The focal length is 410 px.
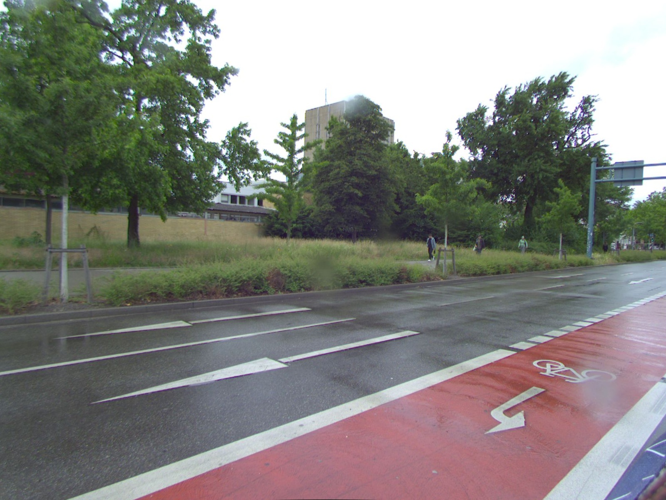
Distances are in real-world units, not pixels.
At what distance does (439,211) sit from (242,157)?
10446 millimetres

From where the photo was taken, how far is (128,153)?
39.8ft

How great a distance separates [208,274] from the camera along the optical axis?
398 inches

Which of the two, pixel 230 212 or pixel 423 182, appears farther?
pixel 423 182

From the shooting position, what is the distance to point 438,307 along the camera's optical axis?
9816 mm

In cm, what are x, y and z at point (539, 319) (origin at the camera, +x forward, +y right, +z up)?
(848, 420, -137)

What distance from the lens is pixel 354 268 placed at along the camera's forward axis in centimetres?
1309

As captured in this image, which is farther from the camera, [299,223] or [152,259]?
[299,223]

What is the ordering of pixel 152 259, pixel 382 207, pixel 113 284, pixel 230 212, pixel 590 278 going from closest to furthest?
pixel 113 284, pixel 152 259, pixel 590 278, pixel 382 207, pixel 230 212

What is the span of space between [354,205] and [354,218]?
92 centimetres

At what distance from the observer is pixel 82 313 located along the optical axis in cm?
765

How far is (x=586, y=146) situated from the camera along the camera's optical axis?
4053cm

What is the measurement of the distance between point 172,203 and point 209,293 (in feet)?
34.4

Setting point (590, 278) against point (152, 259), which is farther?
point (590, 278)

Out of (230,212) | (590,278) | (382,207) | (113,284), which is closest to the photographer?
(113,284)

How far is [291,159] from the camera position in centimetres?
2462

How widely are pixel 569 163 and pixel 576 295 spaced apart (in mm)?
35046

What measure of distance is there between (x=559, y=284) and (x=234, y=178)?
1553cm

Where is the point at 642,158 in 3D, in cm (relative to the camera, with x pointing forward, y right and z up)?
(2987, 2219, 632)

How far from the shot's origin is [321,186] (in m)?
30.0

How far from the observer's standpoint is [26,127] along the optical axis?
7969 millimetres

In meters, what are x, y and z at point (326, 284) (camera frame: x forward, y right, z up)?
(12.11, -0.18, -0.98)

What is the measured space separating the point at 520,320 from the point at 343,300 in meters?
5.38
